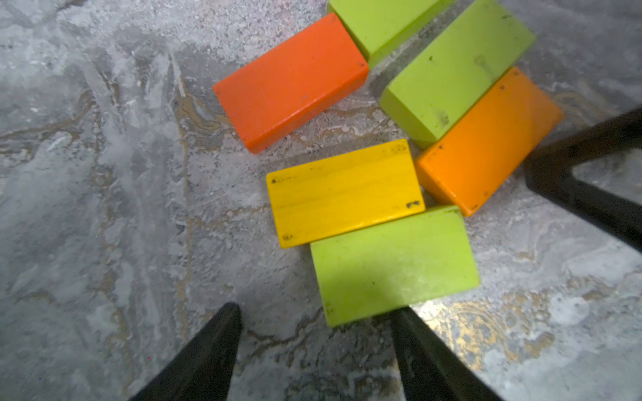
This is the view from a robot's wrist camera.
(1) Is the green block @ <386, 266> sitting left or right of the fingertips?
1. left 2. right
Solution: 2
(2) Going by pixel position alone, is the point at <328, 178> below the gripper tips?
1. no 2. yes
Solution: 1
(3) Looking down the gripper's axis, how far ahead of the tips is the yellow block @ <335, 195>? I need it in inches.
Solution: 0.5 inches
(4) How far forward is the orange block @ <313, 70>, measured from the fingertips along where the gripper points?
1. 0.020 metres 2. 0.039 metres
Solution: 2
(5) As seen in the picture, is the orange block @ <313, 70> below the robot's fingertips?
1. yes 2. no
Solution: 2
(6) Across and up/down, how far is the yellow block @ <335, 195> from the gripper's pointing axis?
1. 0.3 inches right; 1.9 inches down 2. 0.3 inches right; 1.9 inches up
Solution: 2
